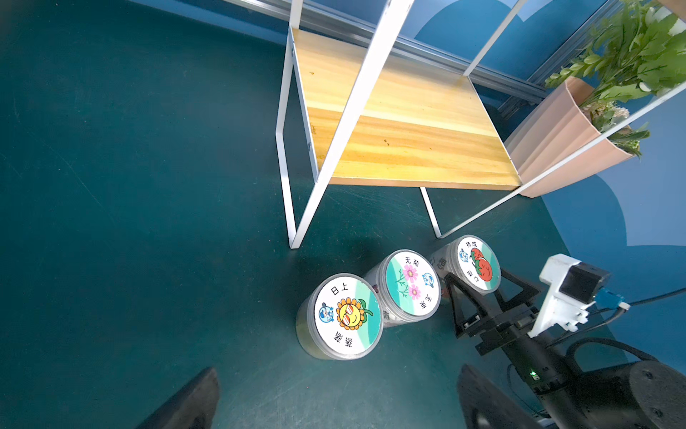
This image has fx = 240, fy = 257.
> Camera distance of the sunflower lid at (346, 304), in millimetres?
249
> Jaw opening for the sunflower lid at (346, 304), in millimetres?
71
